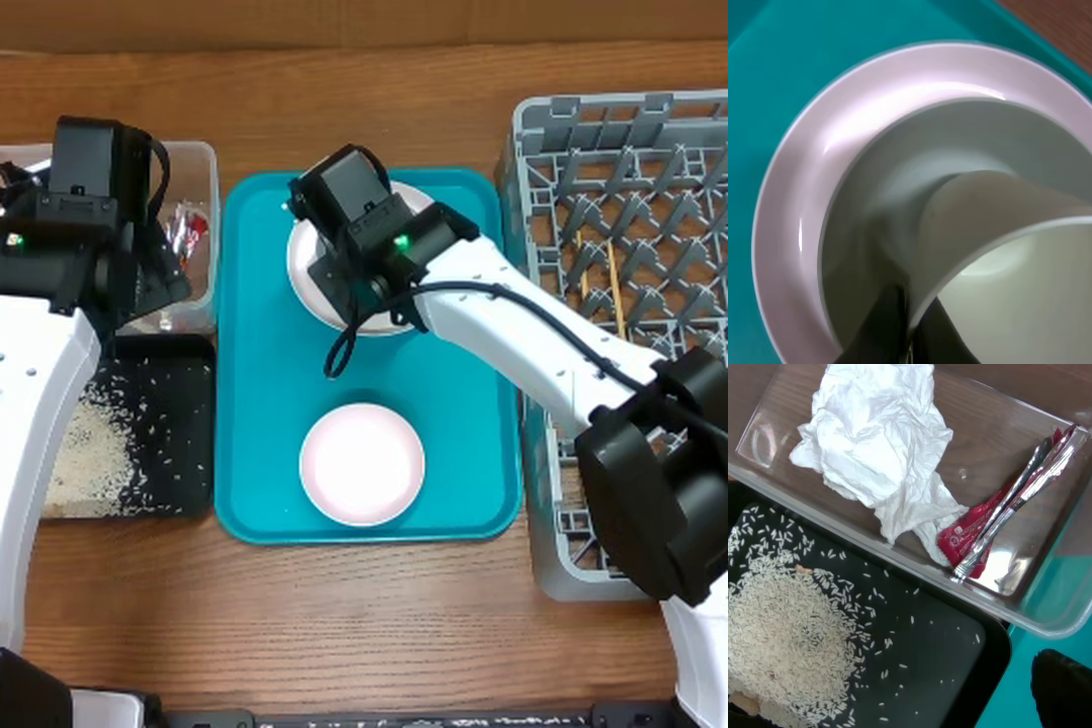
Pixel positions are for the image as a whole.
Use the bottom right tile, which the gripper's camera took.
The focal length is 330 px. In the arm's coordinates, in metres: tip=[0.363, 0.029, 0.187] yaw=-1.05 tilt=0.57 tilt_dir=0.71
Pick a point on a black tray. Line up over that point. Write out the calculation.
Black tray: pixel (959, 657)
Where the gripper would land: (902, 608)
Gap right in the image ≈ 0.048 m
Gap up in the image ≈ -0.040 m
Image right, in the arm's axes = (cos(yaw), sin(yaw)) = (cos(-1.05), sin(-1.05)) = (0.498, -0.867)
Image up, in the arm's axes = (-sin(yaw), cos(yaw)) = (0.867, 0.498)
Move = gap right × image right + gap up × image up = 0.048 × (0.498, -0.867) + (-0.040) × (0.867, 0.498) = (-0.011, -0.062) m
Target = tip + move = (0.363, 0.029) + (-0.011, -0.062) = (0.352, -0.033) m
Distance to move = √((-0.011)² + (-0.062)²) = 0.063 m
Lined up before moving (within 0.02 m)? 0.063 ≥ 0.02, so no
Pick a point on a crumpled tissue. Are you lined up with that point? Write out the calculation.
Crumpled tissue: pixel (872, 439)
Where the gripper would land: (902, 608)
Gap right in the image ≈ -0.023 m
Gap up in the image ≈ 0.138 m
Image right, in the arm's axes = (cos(yaw), sin(yaw)) = (cos(-1.05), sin(-1.05)) = (0.498, -0.867)
Image up, in the arm's axes = (-sin(yaw), cos(yaw)) = (0.867, 0.498)
Move = gap right × image right + gap up × image up = -0.023 × (0.498, -0.867) + 0.138 × (0.867, 0.498) = (0.108, 0.089) m
Target = tip + move = (0.363, 0.029) + (0.108, 0.089) = (0.471, 0.118) m
Distance to move = √(0.108² + 0.089²) = 0.140 m
Lined up (within 0.02 m)? 0.140 ≥ 0.02, so no
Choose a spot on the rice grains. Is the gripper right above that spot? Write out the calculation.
Rice grains: pixel (786, 637)
Where the gripper would land: (902, 608)
Gap right in the image ≈ -0.104 m
Gap up in the image ≈ -0.029 m
Image right, in the arm's axes = (cos(yaw), sin(yaw)) = (cos(-1.05), sin(-1.05)) = (0.498, -0.867)
Image up, in the arm's axes = (-sin(yaw), cos(yaw)) = (0.867, 0.498)
Move = gap right × image right + gap up × image up = -0.104 × (0.498, -0.867) + (-0.029) × (0.867, 0.498) = (-0.077, 0.076) m
Target = tip + move = (0.363, 0.029) + (-0.077, 0.076) = (0.286, 0.105) m
Distance to move = √((-0.077)² + 0.076²) = 0.108 m
Lined up (within 0.02 m)? 0.108 ≥ 0.02, so no
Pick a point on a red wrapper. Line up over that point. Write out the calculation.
Red wrapper: pixel (960, 536)
Where the gripper would land: (902, 608)
Gap right in the image ≈ 0.047 m
Gap up in the image ≈ 0.060 m
Image right, in the arm's axes = (cos(yaw), sin(yaw)) = (cos(-1.05), sin(-1.05)) = (0.498, -0.867)
Image up, in the arm's axes = (-sin(yaw), cos(yaw)) = (0.867, 0.498)
Move = gap right × image right + gap up × image up = 0.047 × (0.498, -0.867) + 0.060 × (0.867, 0.498) = (0.075, -0.011) m
Target = tip + move = (0.363, 0.029) + (0.075, -0.011) = (0.438, 0.018) m
Distance to move = √(0.075² + (-0.011)²) = 0.076 m
Lined up before moving (within 0.02 m)? 0.076 ≥ 0.02, so no
